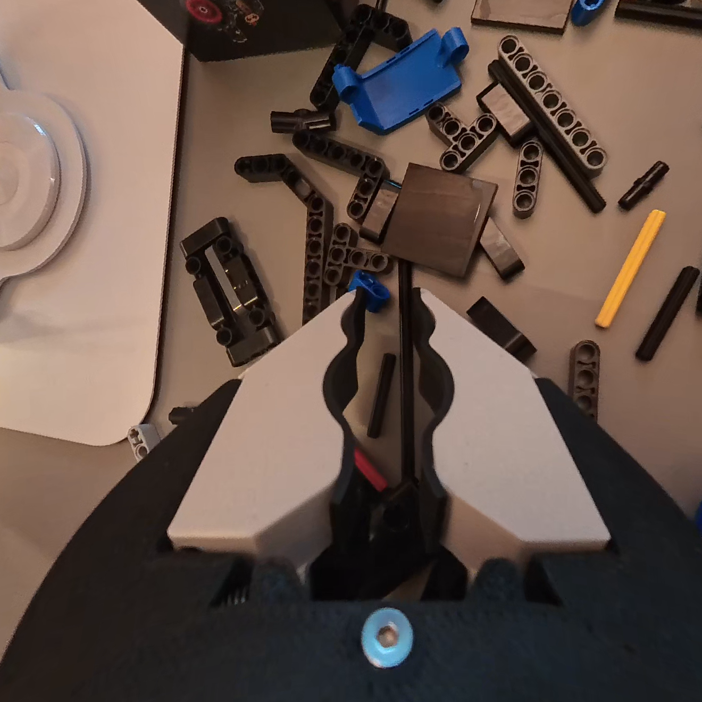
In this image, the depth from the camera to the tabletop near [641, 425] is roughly 13 cm.
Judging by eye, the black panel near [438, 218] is 14 cm from the camera.
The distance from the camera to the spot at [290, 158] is 17 cm.
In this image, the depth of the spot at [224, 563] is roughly 6 cm.
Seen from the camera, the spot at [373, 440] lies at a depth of 16 cm.
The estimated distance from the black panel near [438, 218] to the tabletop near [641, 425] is 9 cm.
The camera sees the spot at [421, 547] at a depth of 14 cm.
